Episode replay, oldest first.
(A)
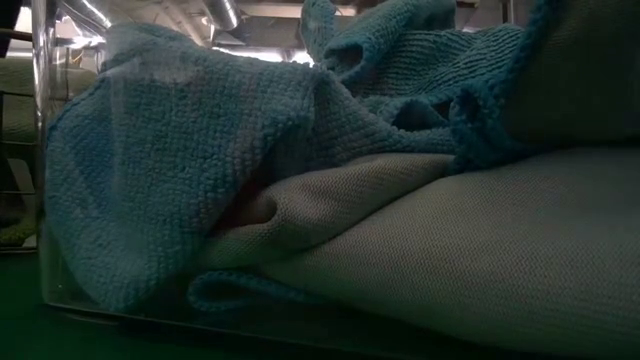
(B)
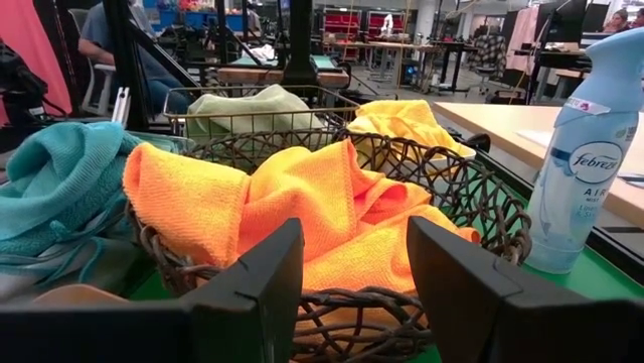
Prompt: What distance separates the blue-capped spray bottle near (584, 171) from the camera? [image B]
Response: 30.9 cm

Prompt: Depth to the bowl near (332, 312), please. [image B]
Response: 16.6 cm

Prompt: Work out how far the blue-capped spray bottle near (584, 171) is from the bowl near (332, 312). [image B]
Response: 29.5 cm

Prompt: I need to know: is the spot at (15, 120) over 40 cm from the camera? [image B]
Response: Yes

